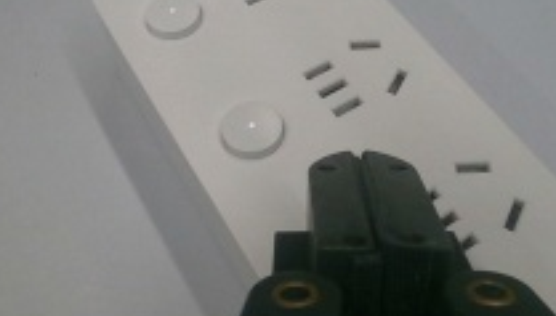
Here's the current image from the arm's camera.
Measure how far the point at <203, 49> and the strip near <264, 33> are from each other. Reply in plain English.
They're about 0.6 inches apart.
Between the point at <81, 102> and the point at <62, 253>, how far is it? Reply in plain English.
1.9 inches or so.
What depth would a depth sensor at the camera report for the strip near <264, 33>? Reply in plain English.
It's 5.9 inches away.
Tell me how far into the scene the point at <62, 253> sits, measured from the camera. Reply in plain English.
The point at <62, 253> sits about 6.1 inches away.
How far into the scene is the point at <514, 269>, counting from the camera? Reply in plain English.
4.5 inches, roughly.
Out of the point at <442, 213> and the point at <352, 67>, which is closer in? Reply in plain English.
The point at <442, 213> sits closer.
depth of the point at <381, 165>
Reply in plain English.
About 3.6 inches.
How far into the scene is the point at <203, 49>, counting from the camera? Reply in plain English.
5.8 inches or so.
